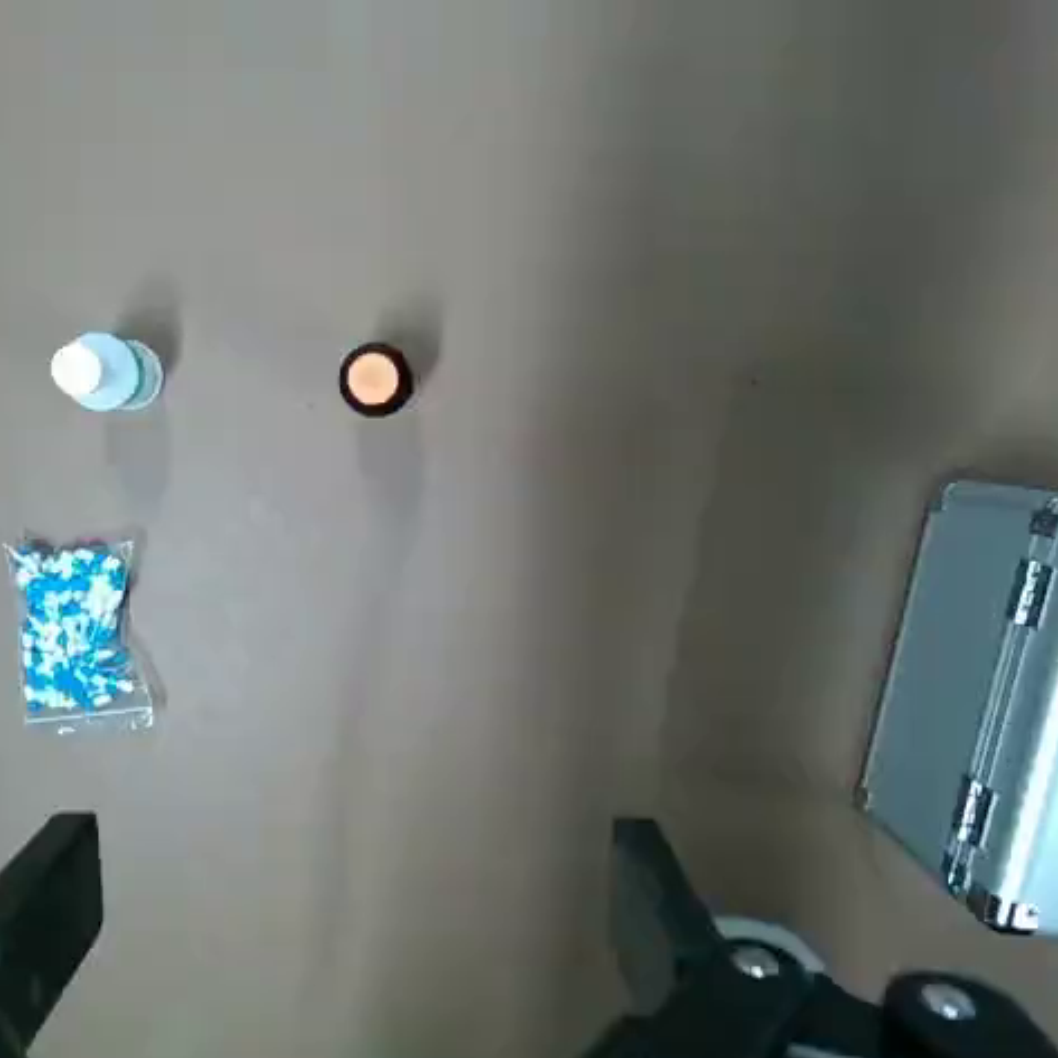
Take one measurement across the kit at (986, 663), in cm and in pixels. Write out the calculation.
Real span ≈ 26.5 cm
Endpoints: (986, 482), (986, 924)
Span in the image = 924 - 482 = 442 px
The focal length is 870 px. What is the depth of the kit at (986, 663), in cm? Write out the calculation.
Distance = focal length · real span / span in the image = 870 · 26.5 / 442 = 52.2 cm
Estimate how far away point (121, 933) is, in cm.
65.5
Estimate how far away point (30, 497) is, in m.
0.604
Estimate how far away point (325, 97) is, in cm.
56.0
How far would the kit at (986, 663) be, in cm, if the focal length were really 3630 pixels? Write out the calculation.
Distance = focal length · real span / span in the image = 3630 · 26.5 / 442 = 217.6 cm
